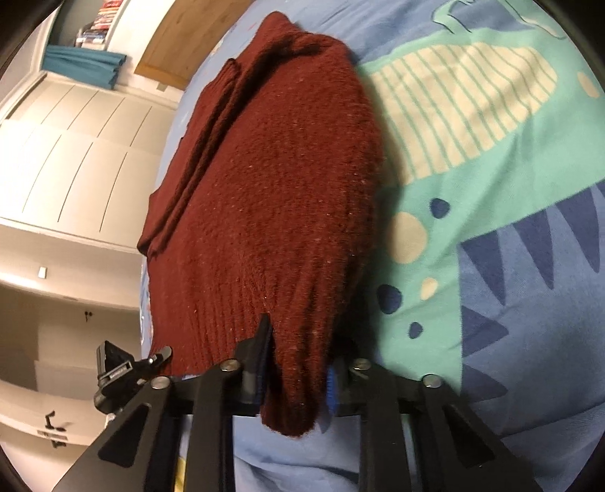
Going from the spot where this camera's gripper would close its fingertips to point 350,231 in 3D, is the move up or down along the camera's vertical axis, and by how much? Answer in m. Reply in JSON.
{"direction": "up", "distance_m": 0.047}

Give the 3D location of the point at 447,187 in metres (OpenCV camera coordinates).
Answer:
(0.058, -0.028, 0.075)

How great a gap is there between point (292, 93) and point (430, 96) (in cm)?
9.1

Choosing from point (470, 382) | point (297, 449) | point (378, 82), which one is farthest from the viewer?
point (297, 449)

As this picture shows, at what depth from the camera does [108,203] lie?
3.278 ft

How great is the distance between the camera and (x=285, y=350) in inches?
3.40

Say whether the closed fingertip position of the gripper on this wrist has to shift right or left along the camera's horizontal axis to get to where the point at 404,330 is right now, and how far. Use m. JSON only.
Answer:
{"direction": "right", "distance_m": 0.042}

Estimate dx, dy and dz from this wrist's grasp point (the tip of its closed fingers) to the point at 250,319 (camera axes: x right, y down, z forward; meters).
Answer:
(-0.031, 0.000, 0.011)

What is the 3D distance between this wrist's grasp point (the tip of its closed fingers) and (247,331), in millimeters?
38

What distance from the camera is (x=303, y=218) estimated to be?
11.3cm

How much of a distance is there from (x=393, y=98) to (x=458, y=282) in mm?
93

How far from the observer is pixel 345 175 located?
0.293 ft

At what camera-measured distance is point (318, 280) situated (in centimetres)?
8.9

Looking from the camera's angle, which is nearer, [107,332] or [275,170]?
[275,170]

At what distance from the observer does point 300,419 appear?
8.3cm

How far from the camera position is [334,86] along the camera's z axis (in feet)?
0.33

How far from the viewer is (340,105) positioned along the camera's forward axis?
3.82 inches

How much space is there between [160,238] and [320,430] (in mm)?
350

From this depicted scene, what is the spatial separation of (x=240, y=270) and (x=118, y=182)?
4.888 ft

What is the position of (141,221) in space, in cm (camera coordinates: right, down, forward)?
(-92.5, -22.4, 113.7)

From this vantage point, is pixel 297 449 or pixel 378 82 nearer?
pixel 378 82

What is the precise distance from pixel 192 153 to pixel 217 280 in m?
0.16

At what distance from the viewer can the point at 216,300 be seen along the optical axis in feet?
0.57

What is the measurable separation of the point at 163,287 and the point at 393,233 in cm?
34.0

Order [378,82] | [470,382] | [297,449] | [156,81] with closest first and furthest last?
[470,382] → [378,82] → [297,449] → [156,81]

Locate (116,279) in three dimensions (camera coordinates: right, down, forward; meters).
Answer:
(-1.346, 0.144, 1.342)

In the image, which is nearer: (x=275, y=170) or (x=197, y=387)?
(x=197, y=387)
